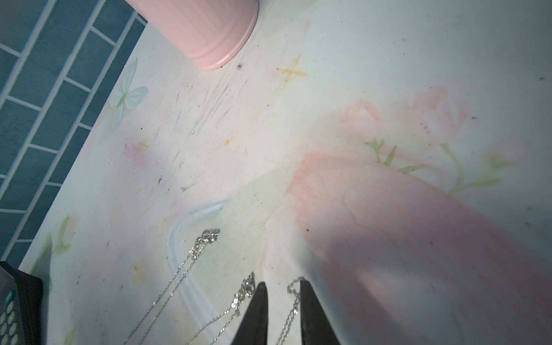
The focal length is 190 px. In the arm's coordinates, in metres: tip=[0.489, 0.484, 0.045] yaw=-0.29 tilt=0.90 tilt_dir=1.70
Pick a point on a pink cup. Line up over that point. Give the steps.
Pink cup: pixel (208, 28)
Where the gripper would land: (298, 282)
Error right in the image ~ -0.060 m
Error up in the image ~ 0.183 m
Image right, in the arm's axes = (cos(yaw), sin(yaw)) = (cos(-0.29), sin(-0.29)) = (0.958, -0.286)
Image up, in the arm's axes = (-sin(yaw), cos(yaw)) = (0.286, 0.958)
Move = error right * image right + error up * image up = -0.060 * (0.958, -0.286) + 0.183 * (0.286, 0.958) = (-0.005, 0.192) m
New position = tip + move = (0.489, 0.484) + (-0.005, 0.192) = (0.484, 0.676) m
Distance to move = sqrt((-0.005)**2 + 0.192**2) = 0.192 m
Lined up before moving (within 0.02 m)? 0.192 >= 0.02, so no
